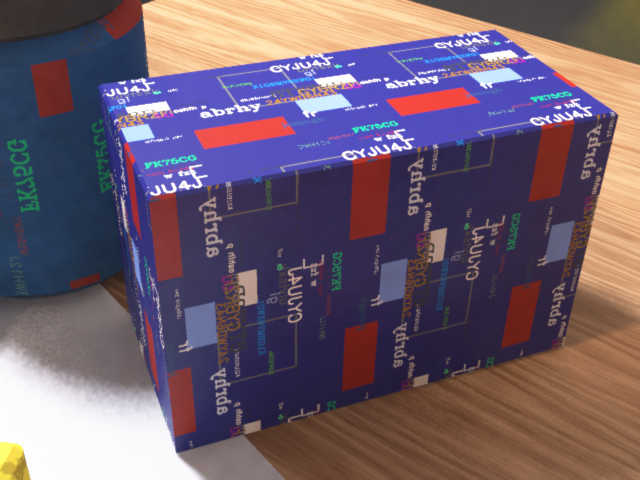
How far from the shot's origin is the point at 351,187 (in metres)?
0.206

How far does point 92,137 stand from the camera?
25.9 centimetres

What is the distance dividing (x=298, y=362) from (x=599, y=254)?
0.452 feet

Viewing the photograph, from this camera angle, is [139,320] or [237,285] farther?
[139,320]

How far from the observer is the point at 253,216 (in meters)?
0.200

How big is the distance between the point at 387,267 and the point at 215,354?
0.049 m

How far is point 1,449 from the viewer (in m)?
0.195

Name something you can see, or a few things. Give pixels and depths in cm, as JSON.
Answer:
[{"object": "box", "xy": [348, 223], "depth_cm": 21.2}]

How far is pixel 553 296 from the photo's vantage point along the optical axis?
25.7cm

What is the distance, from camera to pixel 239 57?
45.2 cm

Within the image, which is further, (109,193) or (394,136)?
(109,193)

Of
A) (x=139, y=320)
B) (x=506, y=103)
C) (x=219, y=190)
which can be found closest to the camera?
(x=219, y=190)

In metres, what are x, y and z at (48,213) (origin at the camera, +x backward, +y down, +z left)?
(-0.264, -0.008, 0.082)

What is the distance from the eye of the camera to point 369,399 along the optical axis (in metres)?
0.251

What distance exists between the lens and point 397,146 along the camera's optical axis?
0.209 metres

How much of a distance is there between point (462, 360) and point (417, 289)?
0.036 metres

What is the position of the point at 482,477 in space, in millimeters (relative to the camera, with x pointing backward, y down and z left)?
(-231, 63, -43)

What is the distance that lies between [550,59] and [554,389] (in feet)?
0.817
